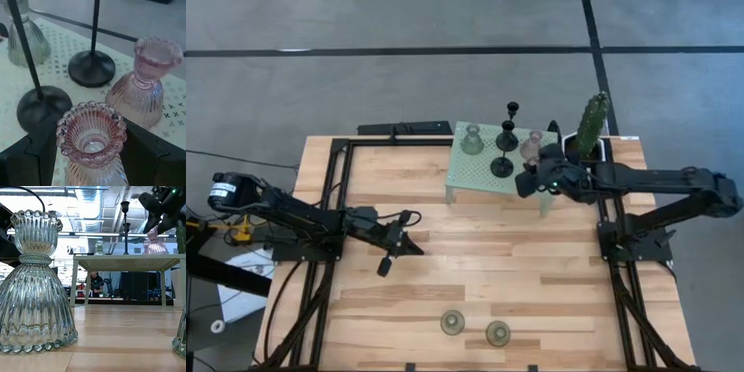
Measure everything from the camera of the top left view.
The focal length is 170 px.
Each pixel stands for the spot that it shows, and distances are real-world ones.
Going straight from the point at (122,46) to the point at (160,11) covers 0.807 m.
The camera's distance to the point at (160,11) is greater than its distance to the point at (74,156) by 2.008 m.
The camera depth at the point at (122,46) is 1.715 m.
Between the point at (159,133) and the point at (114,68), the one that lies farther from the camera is the point at (114,68).
